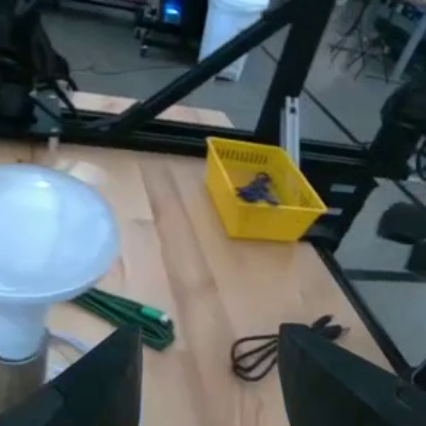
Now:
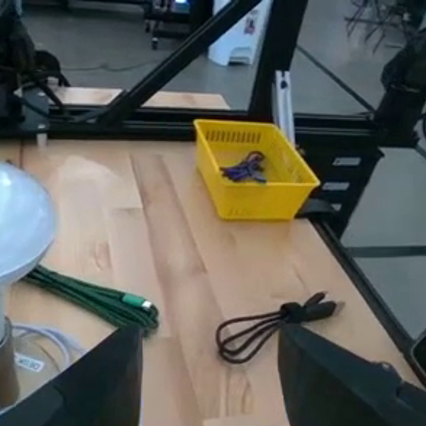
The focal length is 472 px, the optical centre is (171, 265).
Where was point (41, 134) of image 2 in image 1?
[53, 137]
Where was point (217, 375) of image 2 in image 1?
[231, 391]
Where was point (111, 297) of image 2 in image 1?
[129, 308]
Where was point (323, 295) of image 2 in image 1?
[329, 319]
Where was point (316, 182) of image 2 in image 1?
[323, 208]
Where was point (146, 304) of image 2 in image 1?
[163, 318]
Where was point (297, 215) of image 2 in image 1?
[300, 238]
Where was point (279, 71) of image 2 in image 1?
[289, 97]
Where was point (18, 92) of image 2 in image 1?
[33, 93]
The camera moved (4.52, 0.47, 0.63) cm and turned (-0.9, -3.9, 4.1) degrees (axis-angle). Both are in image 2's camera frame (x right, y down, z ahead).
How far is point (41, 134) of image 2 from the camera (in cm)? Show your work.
Same point in image 1: (53, 137)
Lens distortion: small
Without the rotation = (53, 137) rotated by (0.9, 3.9, -4.1) degrees = (77, 139)
Disparity in x = 77 - 41 = 36 px
Pixels from centre = 77 - 171 = -94 px
Depth = (focal length * move right - pixels from centre * move ahead) / disparity = (472 * 4.52 - (-94) * 0.63) / 36 = (2133.44 - (-59.22)) / 36 = 2192.66 / 36 = 60.9 cm
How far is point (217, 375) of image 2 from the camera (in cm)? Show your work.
Same point in image 1: (231, 391)
Lens distortion: small
Without the rotation = (231, 391) rotated by (0.9, 3.9, -4.1) degrees = (272, 379)
Disparity in x = 272 - 217 = 55 px
Pixels from centre = 272 - 171 = 101 px
Depth = (focal length * move right - pixels from centre * move ahead) / disparity = (472 * 4.52 - 101 * 0.63) / 55 = (2133.44 - 63.63) / 55 = 2069.81 / 55 = 37.6 cm
